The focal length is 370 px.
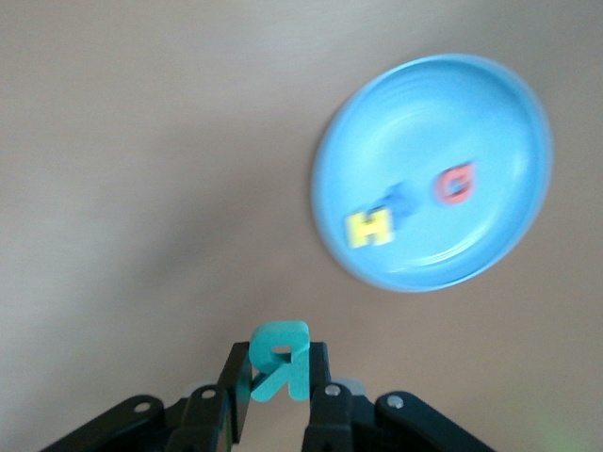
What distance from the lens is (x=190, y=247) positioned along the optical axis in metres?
0.328

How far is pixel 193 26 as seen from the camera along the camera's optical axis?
0.272 m

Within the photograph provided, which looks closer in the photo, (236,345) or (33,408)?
(236,345)

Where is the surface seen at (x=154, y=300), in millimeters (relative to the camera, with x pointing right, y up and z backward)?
(-141, -69, -343)

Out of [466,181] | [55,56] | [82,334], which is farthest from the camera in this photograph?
[82,334]

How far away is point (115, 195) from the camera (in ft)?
1.009

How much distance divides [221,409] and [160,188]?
9.44 inches

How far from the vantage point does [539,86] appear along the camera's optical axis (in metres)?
0.308

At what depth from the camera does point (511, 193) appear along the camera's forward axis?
0.325m

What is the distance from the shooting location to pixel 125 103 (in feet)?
0.935

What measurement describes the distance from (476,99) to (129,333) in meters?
0.378

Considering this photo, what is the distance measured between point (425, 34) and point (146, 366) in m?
0.398

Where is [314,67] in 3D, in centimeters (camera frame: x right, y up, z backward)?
(0.8, 12.7, -28.8)

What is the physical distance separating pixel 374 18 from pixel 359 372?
0.337 meters

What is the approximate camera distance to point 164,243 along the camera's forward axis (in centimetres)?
32.5

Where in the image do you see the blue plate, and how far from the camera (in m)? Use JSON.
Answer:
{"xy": [432, 169], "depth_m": 0.318}

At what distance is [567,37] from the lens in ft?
0.974

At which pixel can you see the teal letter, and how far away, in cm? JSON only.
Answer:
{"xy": [279, 362], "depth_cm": 14.3}

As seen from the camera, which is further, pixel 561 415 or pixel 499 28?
pixel 561 415
